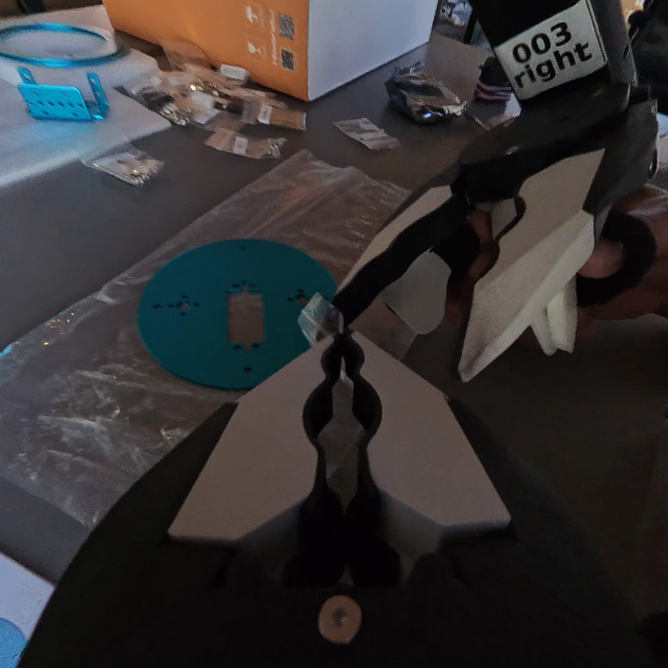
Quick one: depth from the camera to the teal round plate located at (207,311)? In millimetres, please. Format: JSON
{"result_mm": 220}
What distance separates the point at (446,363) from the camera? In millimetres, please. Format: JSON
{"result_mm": 211}
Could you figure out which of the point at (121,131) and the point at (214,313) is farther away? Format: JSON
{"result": "point at (121,131)"}
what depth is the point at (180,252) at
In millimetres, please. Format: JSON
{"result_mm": 250}
